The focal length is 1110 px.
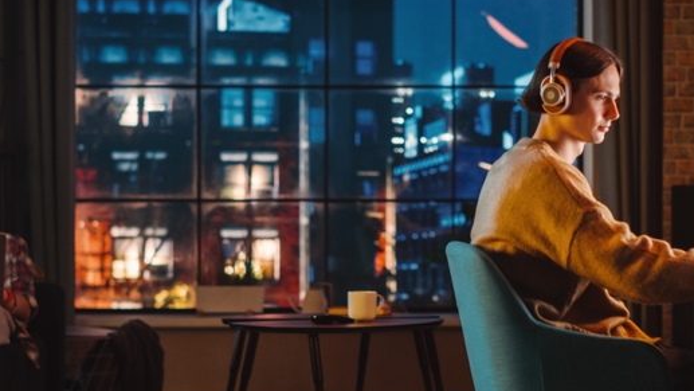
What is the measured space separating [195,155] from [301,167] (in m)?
0.98

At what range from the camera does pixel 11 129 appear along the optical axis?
529 cm

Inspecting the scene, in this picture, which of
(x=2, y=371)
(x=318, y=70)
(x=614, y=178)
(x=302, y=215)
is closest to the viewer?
(x=2, y=371)

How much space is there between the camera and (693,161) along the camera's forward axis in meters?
5.31

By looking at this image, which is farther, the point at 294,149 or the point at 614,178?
the point at 294,149

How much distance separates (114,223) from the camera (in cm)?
605

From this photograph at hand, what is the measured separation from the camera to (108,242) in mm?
6012

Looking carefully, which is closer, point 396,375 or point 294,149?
point 396,375

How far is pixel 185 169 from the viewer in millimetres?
7626

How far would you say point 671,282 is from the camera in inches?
90.7

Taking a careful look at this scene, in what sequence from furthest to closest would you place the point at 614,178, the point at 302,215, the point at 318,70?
the point at 318,70 > the point at 302,215 > the point at 614,178

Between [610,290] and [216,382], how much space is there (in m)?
3.21

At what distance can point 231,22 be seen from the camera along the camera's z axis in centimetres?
696

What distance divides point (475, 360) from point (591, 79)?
70 centimetres

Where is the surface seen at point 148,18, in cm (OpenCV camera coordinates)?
(-130, -116, 739)

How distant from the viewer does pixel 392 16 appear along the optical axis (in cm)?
763

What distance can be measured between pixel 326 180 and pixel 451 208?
68 centimetres

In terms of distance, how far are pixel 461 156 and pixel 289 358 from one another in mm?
1621

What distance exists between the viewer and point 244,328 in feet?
12.1

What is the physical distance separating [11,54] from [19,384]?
1963 mm

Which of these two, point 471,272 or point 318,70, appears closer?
point 471,272

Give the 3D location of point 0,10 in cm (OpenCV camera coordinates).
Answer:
(-161, -86, 525)

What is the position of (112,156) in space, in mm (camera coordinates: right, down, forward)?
(-1444, -238, 6896)
